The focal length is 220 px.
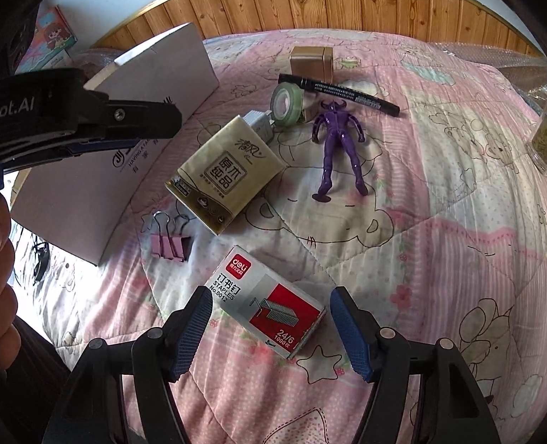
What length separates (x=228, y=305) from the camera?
122 mm

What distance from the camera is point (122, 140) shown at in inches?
2.84

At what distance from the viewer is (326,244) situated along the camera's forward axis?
146mm

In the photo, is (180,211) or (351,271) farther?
(180,211)

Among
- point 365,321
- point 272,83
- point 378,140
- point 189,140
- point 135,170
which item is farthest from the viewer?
point 272,83

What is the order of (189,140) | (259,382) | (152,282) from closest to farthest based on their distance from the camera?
(259,382)
(152,282)
(189,140)

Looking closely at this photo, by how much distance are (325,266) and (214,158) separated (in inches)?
4.10

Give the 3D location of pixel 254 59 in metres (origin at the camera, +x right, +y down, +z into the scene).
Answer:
(-0.033, -0.307, 0.325)

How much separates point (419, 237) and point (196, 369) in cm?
18.4

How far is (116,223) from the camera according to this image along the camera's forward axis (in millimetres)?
194

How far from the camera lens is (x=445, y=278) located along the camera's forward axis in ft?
0.38

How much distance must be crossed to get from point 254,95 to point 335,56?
0.18 m

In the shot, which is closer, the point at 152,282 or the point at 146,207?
the point at 152,282

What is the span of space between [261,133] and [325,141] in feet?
0.19

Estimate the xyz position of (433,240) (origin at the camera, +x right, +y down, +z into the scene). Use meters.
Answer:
(0.118, 0.012, 0.130)

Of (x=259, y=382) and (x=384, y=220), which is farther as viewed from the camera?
(x=384, y=220)

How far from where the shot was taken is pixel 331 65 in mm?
208

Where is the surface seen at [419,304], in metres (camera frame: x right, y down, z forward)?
(0.097, 0.053, 0.113)

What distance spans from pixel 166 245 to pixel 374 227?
158 mm

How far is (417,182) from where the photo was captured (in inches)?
6.04

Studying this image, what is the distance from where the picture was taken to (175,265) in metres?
0.16

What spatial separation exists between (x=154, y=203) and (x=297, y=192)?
0.14 meters

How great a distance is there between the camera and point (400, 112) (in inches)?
7.69
